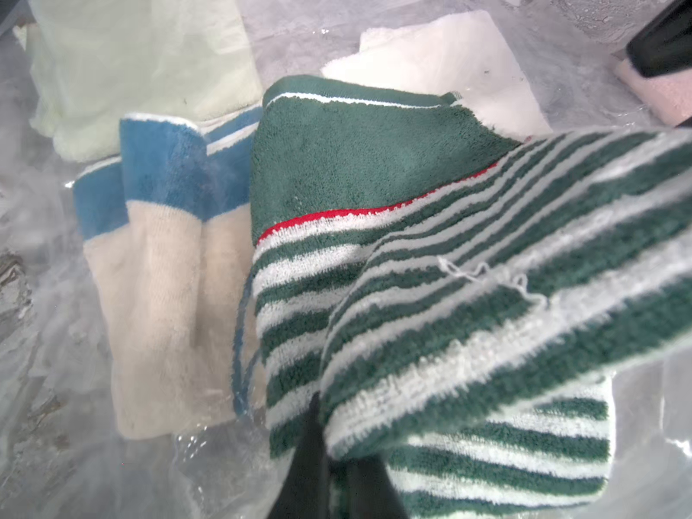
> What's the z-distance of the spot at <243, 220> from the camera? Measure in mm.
Around 193 millimeters.
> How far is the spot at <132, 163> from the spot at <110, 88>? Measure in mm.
Around 93 millimeters.
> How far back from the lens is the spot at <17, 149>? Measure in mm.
Around 229 millimeters.
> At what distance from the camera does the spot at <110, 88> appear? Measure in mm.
Around 219 millimeters.
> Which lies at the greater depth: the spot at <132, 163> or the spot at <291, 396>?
The spot at <132, 163>.
